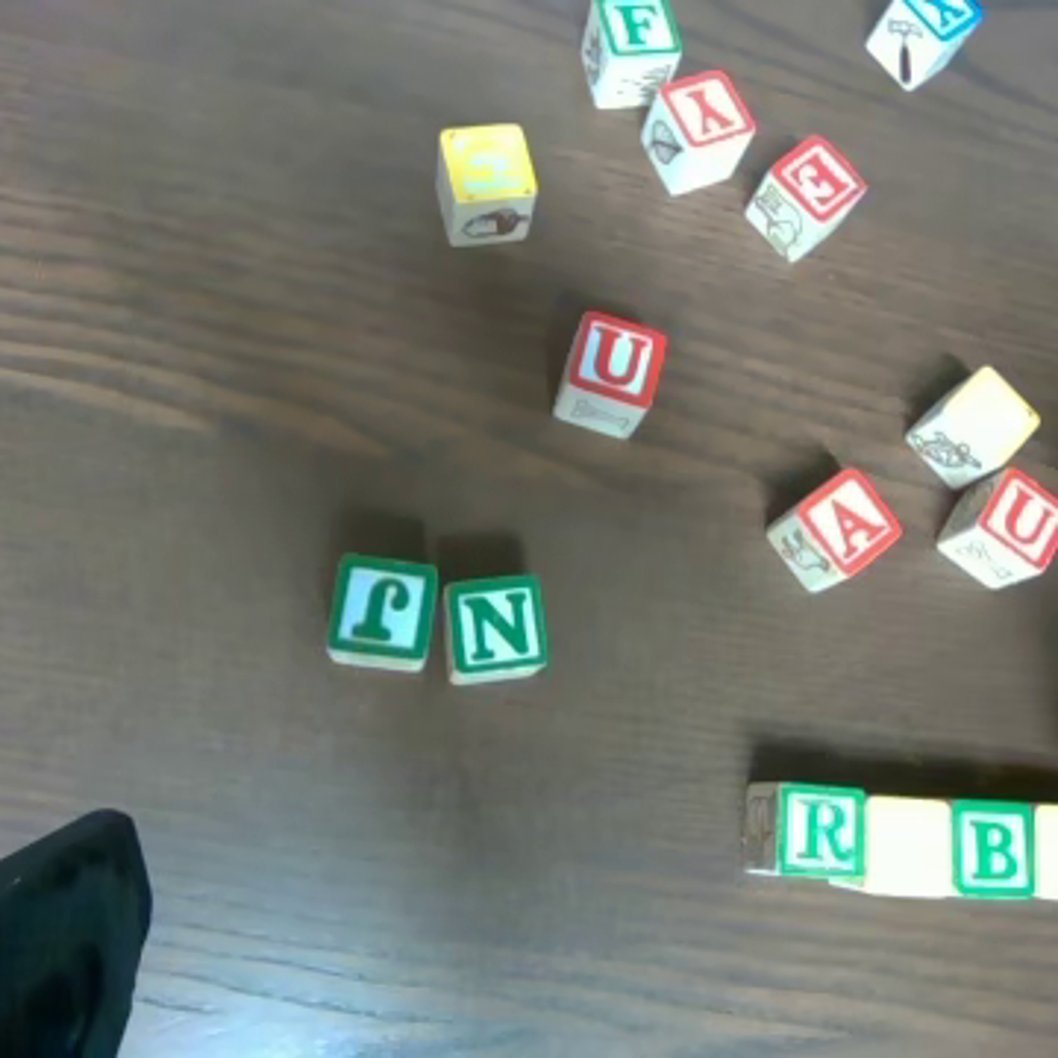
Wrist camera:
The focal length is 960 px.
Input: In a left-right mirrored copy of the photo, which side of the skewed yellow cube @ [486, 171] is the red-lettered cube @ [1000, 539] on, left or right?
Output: left
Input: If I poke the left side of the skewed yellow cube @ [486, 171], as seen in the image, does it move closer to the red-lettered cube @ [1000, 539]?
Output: yes
